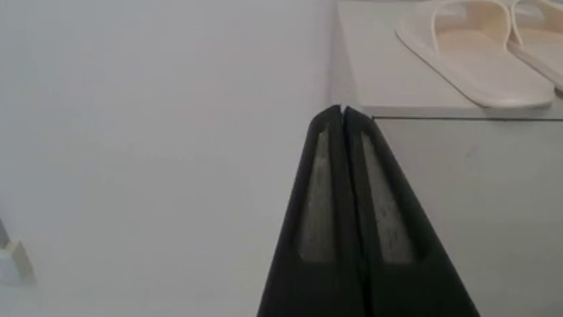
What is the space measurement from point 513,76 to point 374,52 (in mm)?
116

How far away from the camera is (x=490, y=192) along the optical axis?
0.350 meters

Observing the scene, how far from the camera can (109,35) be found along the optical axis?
544mm

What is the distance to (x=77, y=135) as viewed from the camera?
2.025ft

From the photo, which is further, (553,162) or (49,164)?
(49,164)

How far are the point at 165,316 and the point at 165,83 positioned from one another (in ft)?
1.482

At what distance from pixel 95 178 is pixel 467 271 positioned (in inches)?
19.81

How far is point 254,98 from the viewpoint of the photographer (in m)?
0.587

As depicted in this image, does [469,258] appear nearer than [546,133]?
No

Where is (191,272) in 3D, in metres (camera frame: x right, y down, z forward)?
(-0.148, 0.188, 0.764)

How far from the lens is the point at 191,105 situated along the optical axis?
1.950ft

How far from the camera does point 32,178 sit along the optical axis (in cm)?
65.6

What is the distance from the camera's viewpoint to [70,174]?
0.651 m

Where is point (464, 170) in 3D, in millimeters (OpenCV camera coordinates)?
(138, 9, 336)

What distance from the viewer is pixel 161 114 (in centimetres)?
60.1

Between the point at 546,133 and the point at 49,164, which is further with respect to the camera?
the point at 49,164

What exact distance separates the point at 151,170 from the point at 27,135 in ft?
0.545

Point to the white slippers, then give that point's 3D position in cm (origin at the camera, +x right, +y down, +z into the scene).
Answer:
[517,49], at (19.2, -8.8, 35.5)
